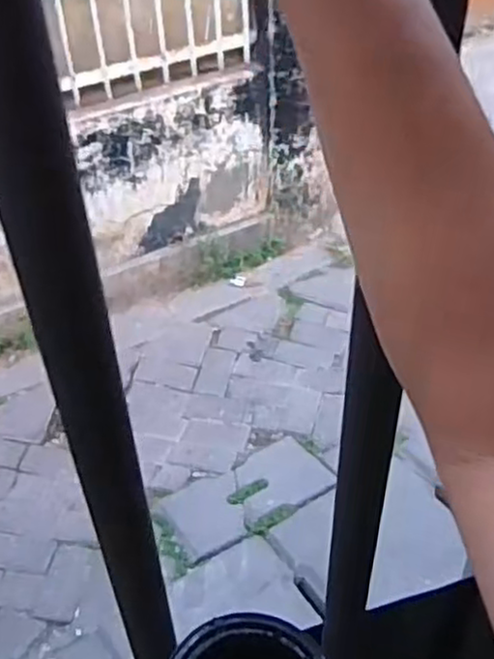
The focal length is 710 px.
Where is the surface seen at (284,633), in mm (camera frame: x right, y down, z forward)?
(24, 194, 435)

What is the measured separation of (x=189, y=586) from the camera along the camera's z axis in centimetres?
178.2

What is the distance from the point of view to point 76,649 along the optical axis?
1.71 m

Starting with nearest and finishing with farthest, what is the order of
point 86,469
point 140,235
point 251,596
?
point 86,469
point 251,596
point 140,235

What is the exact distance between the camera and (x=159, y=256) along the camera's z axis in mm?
2589

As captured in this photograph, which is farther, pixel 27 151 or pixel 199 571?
pixel 199 571

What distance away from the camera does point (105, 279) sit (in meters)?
2.58

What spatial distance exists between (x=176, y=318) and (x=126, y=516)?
2110 mm

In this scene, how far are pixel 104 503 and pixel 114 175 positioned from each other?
201.0cm

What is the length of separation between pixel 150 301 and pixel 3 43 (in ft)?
7.82

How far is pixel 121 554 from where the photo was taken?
20.02 inches

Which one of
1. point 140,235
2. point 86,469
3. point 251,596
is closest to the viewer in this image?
point 86,469

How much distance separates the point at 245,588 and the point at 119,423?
142.3 centimetres

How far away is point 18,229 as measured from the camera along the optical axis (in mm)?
339

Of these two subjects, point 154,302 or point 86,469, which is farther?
point 154,302

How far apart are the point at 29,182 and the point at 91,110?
204.3 centimetres

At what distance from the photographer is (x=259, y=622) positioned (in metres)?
0.44

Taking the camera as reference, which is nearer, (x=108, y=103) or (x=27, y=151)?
(x=27, y=151)

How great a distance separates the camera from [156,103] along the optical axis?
91.85 inches

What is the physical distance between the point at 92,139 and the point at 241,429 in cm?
101.5

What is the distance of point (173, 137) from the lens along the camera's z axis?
2.41 m

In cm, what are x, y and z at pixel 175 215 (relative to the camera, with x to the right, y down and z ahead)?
(-25.4, -40.0, 255.0)

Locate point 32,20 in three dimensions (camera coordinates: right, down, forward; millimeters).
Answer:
(-84, -120, 289)
